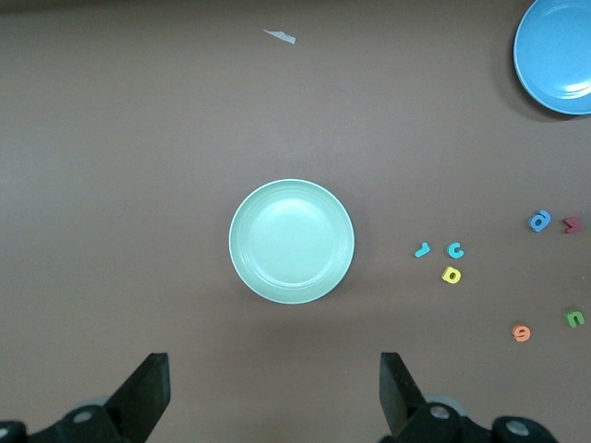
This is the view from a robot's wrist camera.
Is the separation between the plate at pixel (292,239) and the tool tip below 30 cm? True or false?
False
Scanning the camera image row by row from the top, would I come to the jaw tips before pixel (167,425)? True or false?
True
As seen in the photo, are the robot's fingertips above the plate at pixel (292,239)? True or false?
False
